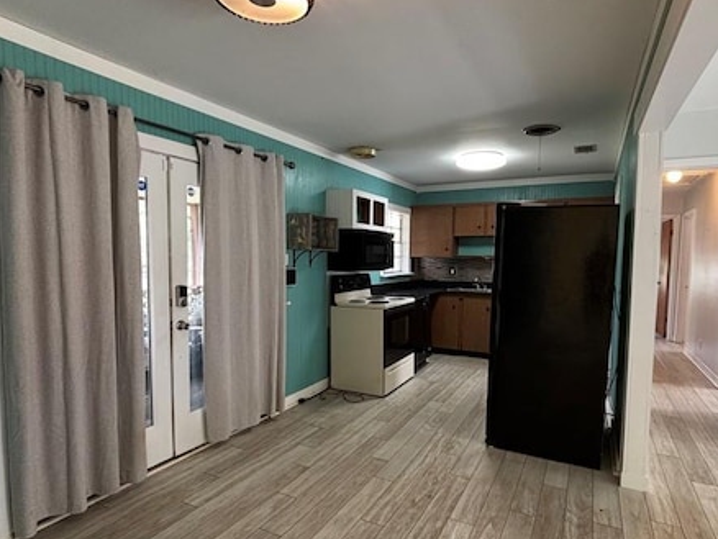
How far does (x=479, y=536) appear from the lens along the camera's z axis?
2087 mm

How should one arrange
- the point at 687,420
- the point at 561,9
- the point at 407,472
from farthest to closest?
the point at 687,420
the point at 407,472
the point at 561,9

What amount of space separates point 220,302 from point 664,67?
290 cm

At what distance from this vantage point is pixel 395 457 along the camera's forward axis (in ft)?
9.58

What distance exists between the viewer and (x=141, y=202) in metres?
2.75

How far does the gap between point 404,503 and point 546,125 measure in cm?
302

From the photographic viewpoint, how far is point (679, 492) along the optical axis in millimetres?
2374

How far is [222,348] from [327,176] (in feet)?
6.99

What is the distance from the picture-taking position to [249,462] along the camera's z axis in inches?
114

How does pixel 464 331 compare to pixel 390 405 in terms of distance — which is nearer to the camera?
pixel 390 405

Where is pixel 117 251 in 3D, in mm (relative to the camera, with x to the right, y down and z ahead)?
(-1382, -95, 2560)

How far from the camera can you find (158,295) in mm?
2851

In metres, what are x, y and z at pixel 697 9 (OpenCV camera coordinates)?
(1.15, -0.88, 1.37)

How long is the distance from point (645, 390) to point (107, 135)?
349 cm

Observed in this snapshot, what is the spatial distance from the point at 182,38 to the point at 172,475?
102 inches

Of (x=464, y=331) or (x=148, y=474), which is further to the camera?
(x=464, y=331)

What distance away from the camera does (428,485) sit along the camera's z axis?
2564mm

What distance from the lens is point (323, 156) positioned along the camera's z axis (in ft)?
14.3

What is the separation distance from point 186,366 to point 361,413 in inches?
61.2

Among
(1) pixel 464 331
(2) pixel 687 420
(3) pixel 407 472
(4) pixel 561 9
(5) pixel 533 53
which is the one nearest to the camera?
(4) pixel 561 9

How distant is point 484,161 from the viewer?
3.80 metres

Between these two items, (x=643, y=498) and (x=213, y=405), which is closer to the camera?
(x=643, y=498)

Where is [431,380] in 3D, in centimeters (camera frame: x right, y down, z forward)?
(84, 127, 467)
